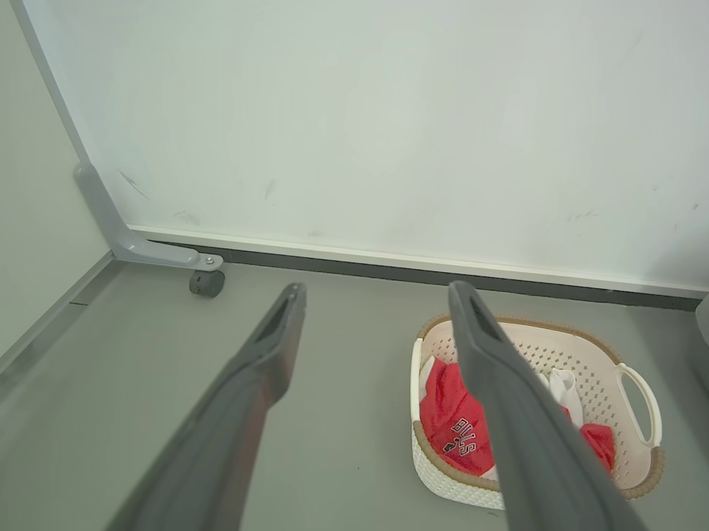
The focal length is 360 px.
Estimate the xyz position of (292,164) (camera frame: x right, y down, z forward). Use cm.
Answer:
(-10.6, -17.5, 63.3)

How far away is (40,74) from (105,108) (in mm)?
104

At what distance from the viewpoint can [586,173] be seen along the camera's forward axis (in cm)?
57.7

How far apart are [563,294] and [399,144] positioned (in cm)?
48.2

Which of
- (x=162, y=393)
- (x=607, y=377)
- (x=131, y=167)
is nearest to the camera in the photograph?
(x=607, y=377)

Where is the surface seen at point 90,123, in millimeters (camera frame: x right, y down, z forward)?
(-446, -241, 623)

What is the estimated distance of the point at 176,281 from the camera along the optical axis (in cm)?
74.5

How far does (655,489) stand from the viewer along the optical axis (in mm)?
468

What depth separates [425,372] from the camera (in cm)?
51.8

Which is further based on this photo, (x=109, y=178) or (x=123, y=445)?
(x=109, y=178)

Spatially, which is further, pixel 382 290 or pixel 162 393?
pixel 382 290

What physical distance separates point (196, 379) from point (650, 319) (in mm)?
898

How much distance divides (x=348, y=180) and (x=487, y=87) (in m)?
0.26

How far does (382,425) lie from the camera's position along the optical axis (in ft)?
1.77

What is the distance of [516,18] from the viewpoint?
0.46 m

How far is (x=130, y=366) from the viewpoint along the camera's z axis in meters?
0.60

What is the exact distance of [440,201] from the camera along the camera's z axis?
64.5cm

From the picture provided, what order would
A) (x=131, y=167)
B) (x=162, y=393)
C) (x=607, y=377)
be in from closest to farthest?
1. (x=607, y=377)
2. (x=162, y=393)
3. (x=131, y=167)

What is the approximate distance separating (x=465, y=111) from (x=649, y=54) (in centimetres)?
25.5

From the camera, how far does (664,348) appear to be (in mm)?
656

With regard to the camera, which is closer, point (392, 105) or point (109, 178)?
point (392, 105)

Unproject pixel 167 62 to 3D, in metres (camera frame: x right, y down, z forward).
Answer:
(-0.278, -0.303, 0.549)

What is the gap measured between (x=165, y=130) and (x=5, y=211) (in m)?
0.25
